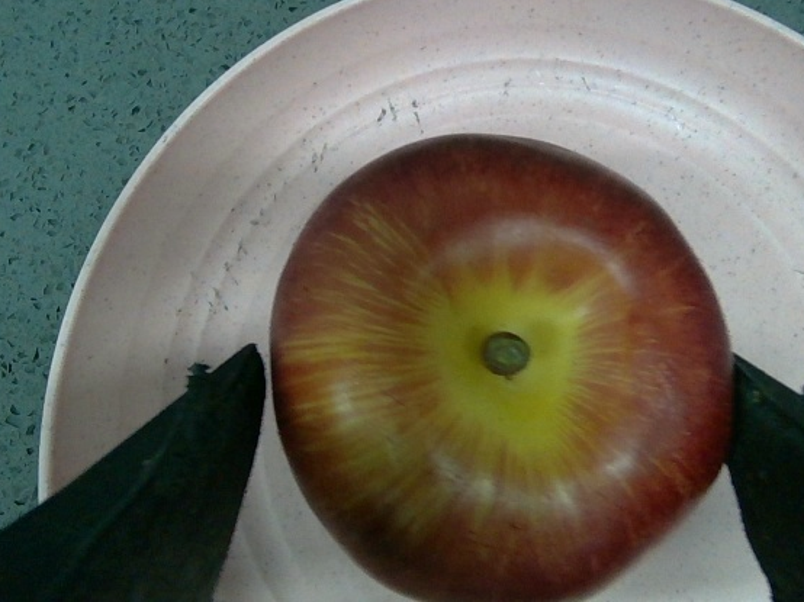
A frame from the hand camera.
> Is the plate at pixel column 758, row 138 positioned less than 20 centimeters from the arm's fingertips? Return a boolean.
True
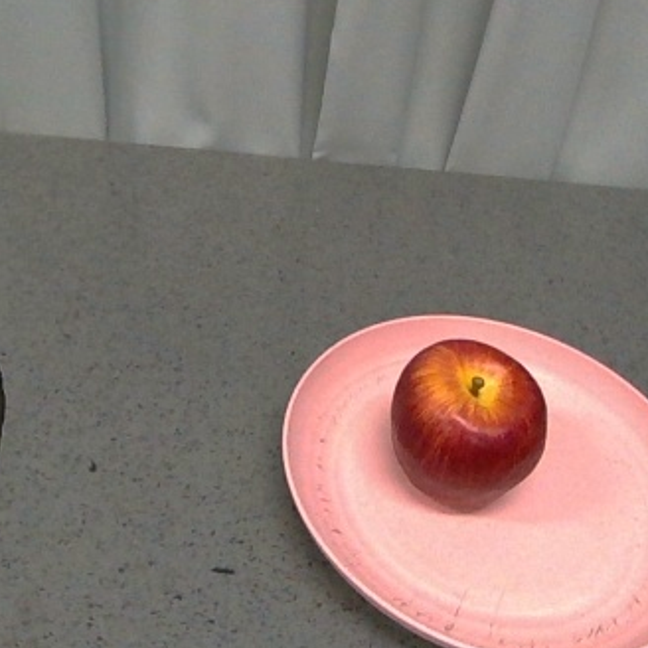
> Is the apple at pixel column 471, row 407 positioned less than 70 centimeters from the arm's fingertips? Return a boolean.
True
